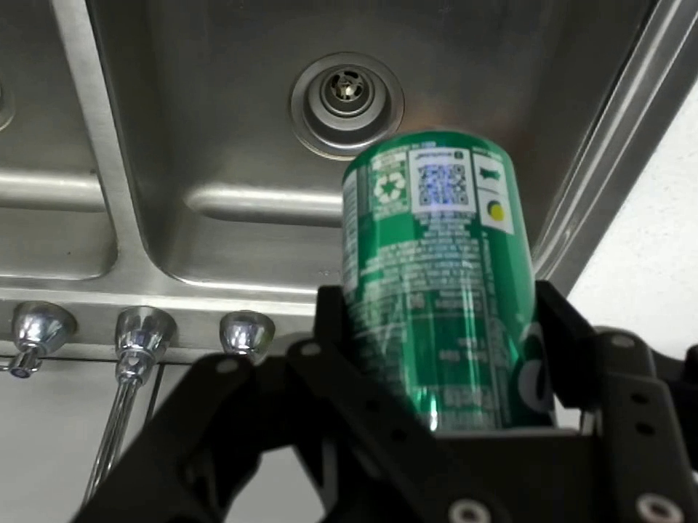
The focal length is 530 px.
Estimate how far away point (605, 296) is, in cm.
53.3
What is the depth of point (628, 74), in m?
0.37
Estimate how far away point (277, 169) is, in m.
0.57
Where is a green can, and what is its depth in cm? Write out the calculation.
Pixel: (440, 240)
Opposite edges: (344, 284), (533, 278)
Size in the image = sqrt((533 - 344)**2 + (284 - 278)**2) = 189 px
Actual size ~ 5.2 cm
Distance = focal length * actual size / size in the image = 530 * 5.2 / 189 = 14.6 cm
